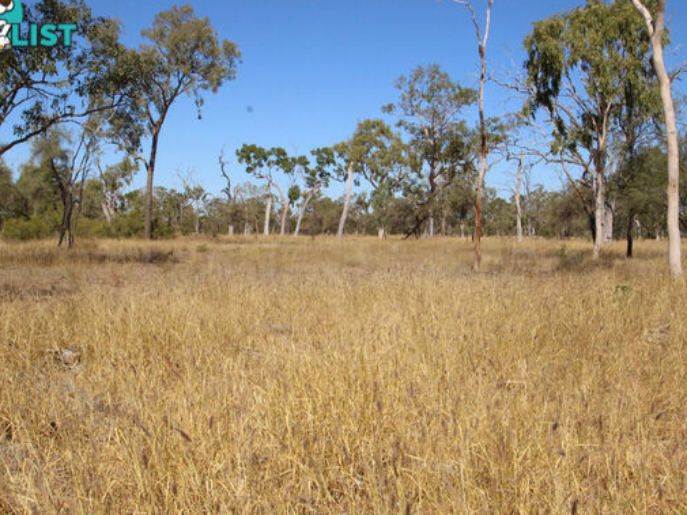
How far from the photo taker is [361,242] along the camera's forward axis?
29.8 metres

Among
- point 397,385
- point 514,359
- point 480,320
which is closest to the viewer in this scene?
point 397,385

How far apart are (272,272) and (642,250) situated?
820 inches

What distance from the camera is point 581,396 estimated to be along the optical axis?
270 centimetres

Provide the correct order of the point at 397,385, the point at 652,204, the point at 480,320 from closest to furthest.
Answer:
1. the point at 397,385
2. the point at 480,320
3. the point at 652,204

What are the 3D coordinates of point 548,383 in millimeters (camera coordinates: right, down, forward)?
(1307, 808, 2839)

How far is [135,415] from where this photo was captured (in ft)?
7.70

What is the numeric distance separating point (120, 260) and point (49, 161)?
1277 centimetres

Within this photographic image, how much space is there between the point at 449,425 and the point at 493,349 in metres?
1.70

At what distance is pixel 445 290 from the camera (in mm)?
6740

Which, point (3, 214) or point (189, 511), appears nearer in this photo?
point (189, 511)

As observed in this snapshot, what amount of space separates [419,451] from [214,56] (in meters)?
30.0

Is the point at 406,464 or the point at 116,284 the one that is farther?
the point at 116,284

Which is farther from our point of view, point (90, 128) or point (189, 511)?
point (90, 128)

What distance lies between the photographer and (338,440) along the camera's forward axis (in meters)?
2.16

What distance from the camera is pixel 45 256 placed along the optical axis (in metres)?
14.1

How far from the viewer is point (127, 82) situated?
15551 millimetres

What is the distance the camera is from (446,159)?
121ft

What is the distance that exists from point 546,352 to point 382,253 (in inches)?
657

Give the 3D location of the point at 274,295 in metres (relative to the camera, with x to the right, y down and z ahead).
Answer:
(-1.07, 0.59, 6.77)

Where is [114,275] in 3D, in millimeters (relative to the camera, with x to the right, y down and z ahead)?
(-5772, 453, 10963)

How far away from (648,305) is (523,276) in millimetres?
4924

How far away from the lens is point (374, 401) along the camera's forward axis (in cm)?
255
